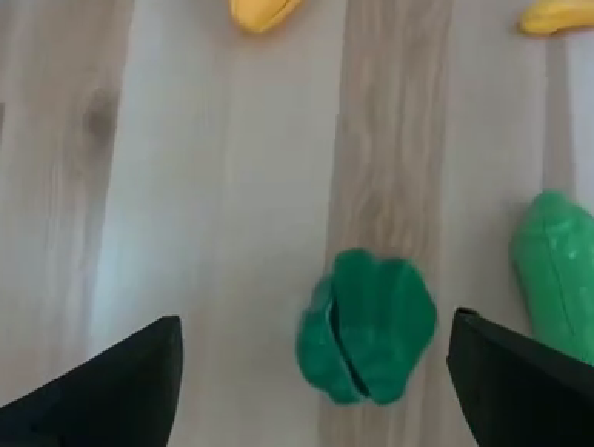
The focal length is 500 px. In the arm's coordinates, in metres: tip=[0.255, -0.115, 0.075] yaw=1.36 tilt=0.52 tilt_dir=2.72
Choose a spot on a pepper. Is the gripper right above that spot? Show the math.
Pepper: pixel (367, 324)
Where the gripper would land: (266, 331)
Error right in the image ≈ 0.025 m
Error up in the image ≈ 0.003 m
Image right, in the arm's axes = (cos(yaw), sin(yaw)) = (cos(1.36), sin(1.36)) = (0.209, 0.978)
Image up, in the arm's axes = (-sin(yaw), cos(yaw)) = (-0.978, 0.209)
Move = error right × image right + error up × image up = 0.025 × (0.209, 0.978) + 0.003 × (-0.978, 0.209) = (0.002, 0.025) m
New position = tip + move = (0.255, -0.115) + (0.002, 0.025) = (0.257, -0.090) m
Length of the move = √(0.002² + 0.025²) = 0.025 m
Lined up (within 0.02 m)? 0.025 ≥ 0.02, so no
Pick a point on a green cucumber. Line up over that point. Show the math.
Green cucumber: pixel (571, 284)
Where the gripper would land: (266, 331)
Error right in the image ≈ 0.108 m
Error up in the image ≈ 0.018 m
Image right, in the arm's axes = (cos(yaw), sin(yaw)) = (cos(1.36), sin(1.36)) = (0.209, 0.978)
Image up, in the arm's axes = (-sin(yaw), cos(yaw)) = (-0.978, 0.209)
Move = error right × image right + error up × image up = 0.108 × (0.209, 0.978) + 0.018 × (-0.978, 0.209) = (0.005, 0.109) m
New position = tip + move = (0.255, -0.115) + (0.005, 0.109) = (0.260, -0.006) m
Length of the move = √(0.005² + 0.109²) = 0.109 m
Lined up before moving (within 0.02 m)? 0.109 ≥ 0.02, so no
